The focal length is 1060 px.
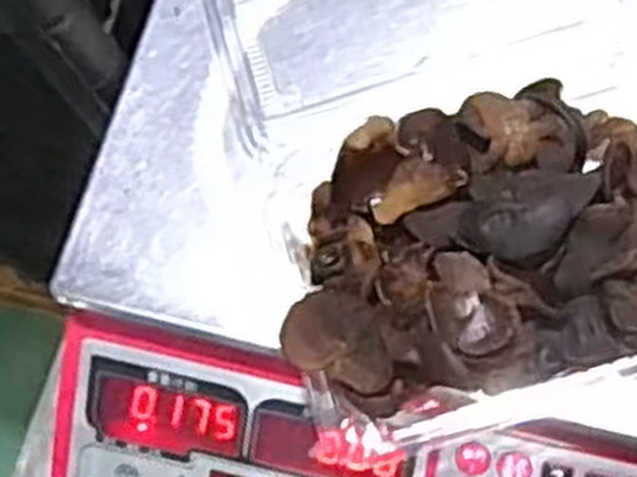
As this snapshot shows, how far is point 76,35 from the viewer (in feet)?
1.791

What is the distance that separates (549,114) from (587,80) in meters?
0.051

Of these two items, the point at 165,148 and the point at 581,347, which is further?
the point at 165,148

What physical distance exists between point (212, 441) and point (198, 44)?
0.568ft

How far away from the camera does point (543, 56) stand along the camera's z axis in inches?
17.34

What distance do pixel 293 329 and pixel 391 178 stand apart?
0.070 meters

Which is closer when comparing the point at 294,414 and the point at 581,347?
the point at 581,347

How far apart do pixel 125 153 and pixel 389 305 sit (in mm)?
139

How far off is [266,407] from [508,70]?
17.8 cm

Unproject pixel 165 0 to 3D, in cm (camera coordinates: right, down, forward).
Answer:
(-6.6, -10.4, 48.0)

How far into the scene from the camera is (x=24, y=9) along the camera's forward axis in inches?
19.92

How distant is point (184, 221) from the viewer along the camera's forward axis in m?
0.458

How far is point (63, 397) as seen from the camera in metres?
0.490

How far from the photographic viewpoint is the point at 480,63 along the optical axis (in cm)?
44.8

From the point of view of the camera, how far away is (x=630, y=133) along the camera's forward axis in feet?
1.348

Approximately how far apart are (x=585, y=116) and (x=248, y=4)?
0.155m

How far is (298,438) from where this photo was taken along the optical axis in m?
0.464

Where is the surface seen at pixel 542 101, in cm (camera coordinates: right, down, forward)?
(8.5, -5.2, 39.8)

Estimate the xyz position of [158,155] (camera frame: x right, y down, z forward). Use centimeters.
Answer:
(-6.6, -3.5, 46.2)

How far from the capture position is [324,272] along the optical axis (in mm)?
402

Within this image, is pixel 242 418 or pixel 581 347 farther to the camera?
pixel 242 418
